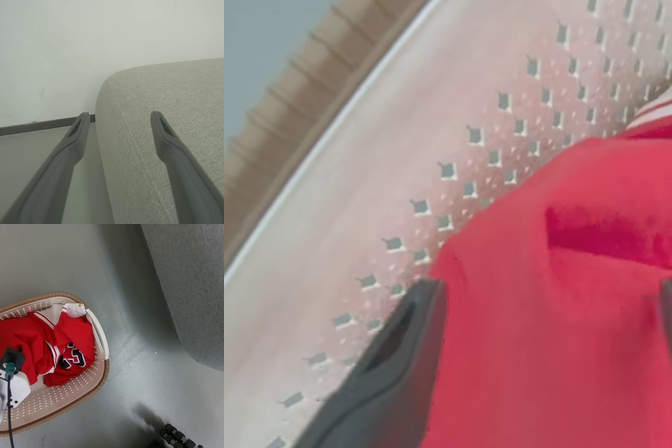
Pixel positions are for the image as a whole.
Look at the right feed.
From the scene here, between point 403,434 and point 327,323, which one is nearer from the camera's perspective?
point 403,434

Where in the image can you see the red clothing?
(578,410)

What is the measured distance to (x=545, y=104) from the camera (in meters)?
0.16

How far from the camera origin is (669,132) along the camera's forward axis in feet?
0.54

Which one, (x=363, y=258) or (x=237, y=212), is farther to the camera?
(x=363, y=258)

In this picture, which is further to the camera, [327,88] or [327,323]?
[327,323]

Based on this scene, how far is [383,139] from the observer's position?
0.420 feet

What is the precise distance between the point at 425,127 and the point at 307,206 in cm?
3.4

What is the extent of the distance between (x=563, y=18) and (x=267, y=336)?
0.361 feet

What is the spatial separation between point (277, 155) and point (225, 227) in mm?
17

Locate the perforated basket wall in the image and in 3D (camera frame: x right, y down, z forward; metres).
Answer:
(478,123), at (0.009, -0.027, 0.149)

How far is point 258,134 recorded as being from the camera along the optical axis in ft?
0.36

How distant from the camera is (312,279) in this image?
0.14 metres

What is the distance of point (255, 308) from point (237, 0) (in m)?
0.27

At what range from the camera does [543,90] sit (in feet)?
0.52

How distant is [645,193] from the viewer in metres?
0.12

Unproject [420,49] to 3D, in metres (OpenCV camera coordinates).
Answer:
(-0.005, -0.037, 0.120)

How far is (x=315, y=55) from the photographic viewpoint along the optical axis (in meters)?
0.11

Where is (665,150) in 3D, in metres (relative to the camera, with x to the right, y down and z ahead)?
(0.053, -0.019, 0.125)
